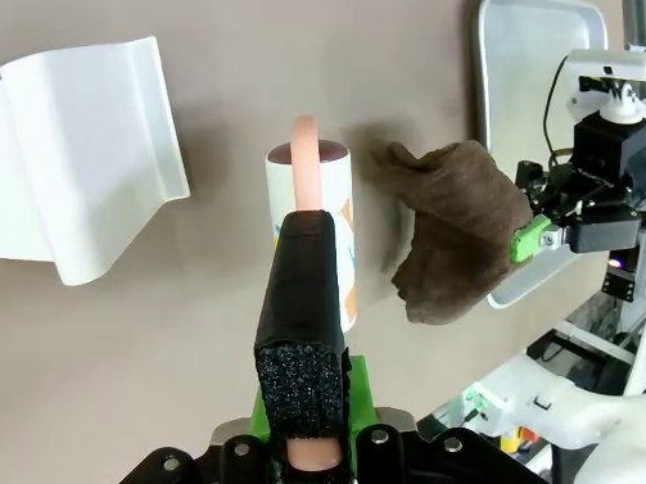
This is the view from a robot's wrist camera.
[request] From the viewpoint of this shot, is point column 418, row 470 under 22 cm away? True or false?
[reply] true
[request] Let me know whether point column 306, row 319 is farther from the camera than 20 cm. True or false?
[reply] false
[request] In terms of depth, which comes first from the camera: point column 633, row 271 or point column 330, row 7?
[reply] point column 330, row 7
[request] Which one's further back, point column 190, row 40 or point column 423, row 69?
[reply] point column 423, row 69
